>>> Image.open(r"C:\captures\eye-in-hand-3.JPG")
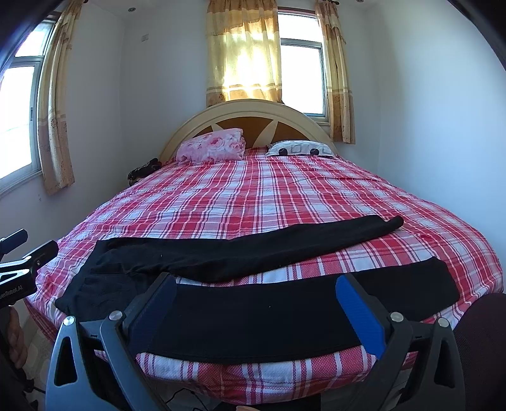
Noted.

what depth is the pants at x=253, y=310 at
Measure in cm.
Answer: Roughly 26.7 centimetres
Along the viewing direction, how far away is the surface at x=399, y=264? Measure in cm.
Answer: Roughly 29.5 centimetres
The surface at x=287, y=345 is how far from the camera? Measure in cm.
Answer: Roughly 21.5 centimetres
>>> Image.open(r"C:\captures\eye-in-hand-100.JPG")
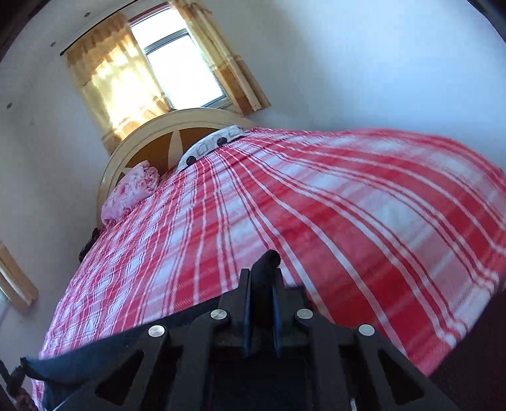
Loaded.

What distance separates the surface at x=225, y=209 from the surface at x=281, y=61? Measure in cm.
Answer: Roughly 196.7 centimetres
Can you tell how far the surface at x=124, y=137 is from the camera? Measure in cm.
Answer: Roughly 158.3 centimetres
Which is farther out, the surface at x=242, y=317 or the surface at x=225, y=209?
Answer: The surface at x=225, y=209
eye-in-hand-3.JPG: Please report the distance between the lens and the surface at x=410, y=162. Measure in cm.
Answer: Roughly 145.4 centimetres
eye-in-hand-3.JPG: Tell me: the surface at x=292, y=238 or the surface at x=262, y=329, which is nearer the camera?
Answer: The surface at x=262, y=329
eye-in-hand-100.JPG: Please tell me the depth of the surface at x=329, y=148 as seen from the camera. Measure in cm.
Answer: Roughly 48.4 centimetres
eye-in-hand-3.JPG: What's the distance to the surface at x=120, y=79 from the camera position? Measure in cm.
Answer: Roughly 143.9 centimetres
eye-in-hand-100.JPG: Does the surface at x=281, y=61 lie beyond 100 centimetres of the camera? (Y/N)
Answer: Y
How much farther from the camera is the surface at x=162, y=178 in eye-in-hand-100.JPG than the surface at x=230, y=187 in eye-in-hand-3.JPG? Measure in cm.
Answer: 79.9 centimetres
